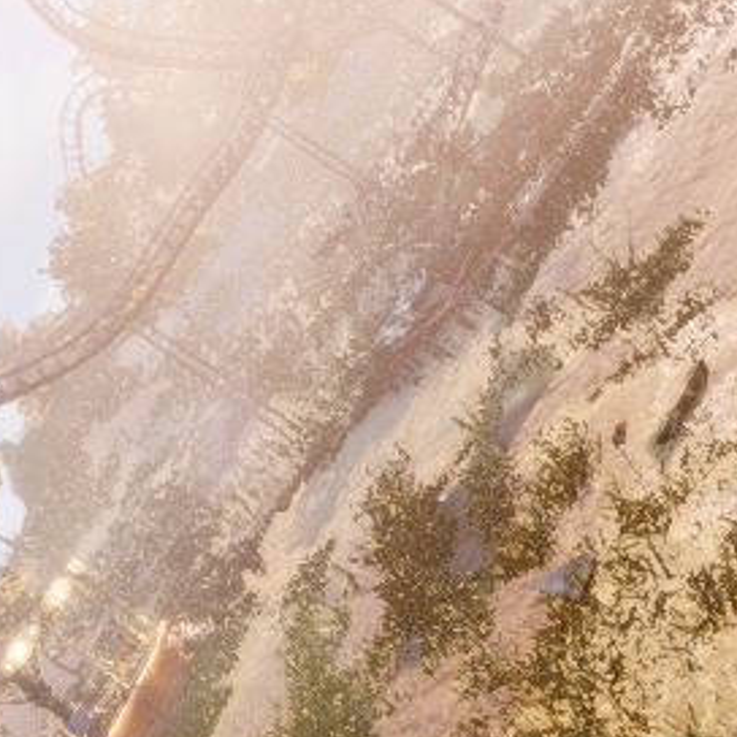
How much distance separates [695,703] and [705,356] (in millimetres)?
5254

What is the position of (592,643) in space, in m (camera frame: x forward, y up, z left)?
(9.81, -2.66, -2.09)

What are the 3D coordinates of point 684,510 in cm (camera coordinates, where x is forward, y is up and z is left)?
(984, -133, -303)

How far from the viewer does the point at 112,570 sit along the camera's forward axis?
5153 cm

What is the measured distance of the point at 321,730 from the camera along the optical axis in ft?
47.8

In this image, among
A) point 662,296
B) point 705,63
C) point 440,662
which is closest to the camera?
point 440,662

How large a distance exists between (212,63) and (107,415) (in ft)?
147

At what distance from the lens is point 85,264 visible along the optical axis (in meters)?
52.8

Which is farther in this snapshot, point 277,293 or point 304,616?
point 277,293

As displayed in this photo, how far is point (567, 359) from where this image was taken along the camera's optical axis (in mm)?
15676

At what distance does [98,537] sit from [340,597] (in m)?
46.3

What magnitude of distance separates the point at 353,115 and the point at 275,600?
5601cm

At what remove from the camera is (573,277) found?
17.7 m

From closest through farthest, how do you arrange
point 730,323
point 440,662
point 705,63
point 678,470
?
point 678,470 → point 730,323 → point 440,662 → point 705,63

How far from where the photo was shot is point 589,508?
11747mm

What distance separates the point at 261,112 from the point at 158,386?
39.4 meters

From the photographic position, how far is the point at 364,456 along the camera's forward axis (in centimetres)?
2505

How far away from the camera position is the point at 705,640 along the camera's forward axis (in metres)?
8.07

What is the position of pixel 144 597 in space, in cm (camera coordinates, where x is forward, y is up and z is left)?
(4190, -1072, 1093)

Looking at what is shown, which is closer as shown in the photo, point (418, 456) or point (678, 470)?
point (678, 470)

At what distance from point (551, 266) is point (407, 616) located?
8.25m

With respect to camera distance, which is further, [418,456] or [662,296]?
[418,456]

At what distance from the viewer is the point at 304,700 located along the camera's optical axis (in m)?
15.6
